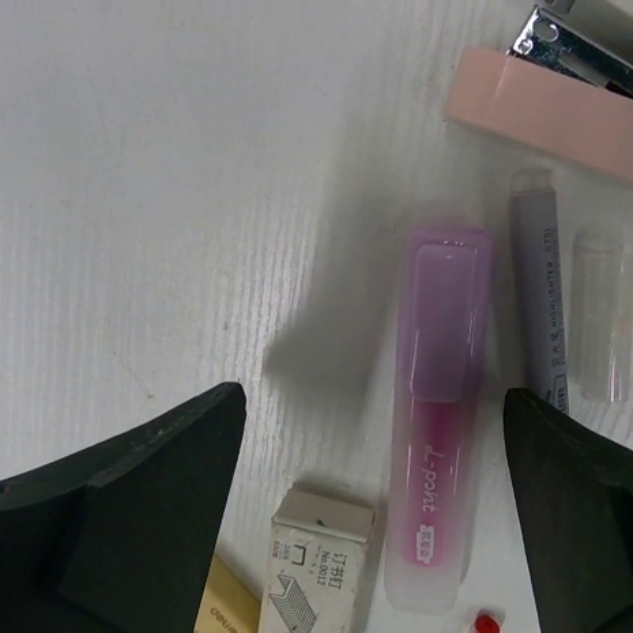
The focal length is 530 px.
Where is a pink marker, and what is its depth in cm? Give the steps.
Pixel: (437, 422)
Opposite edges: (394, 416), (474, 423)
Apparent span = √((474 − 394)² + (423 − 416)²) = 80 px
Actual span ≈ 2.2 cm
Distance from the camera = focal length × actual span / apparent span = 530 × 2.2 / 80 = 14.6 cm
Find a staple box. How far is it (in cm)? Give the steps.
Pixel: (319, 569)
Opposite edges: (269, 565), (358, 584)
Apparent span = √((358 − 269)² + (584 − 565)²) = 91 px
Actual span ≈ 2.8 cm
Distance from the camera = focal length × actual span / apparent span = 530 × 2.8 / 91 = 16.3 cm
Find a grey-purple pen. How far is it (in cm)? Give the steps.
Pixel: (538, 300)
Opposite edges: (516, 293), (561, 290)
Apparent span = √((561 − 516)² + (293 − 290)²) = 45 px
Actual span ≈ 1.1 cm
Distance from the camera = focal length × actual span / apparent span = 530 × 1.1 / 45 = 13.0 cm
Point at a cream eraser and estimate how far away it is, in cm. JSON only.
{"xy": [223, 622], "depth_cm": 17.3}
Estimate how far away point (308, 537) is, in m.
0.156
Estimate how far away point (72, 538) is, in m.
0.071
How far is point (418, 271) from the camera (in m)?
0.131
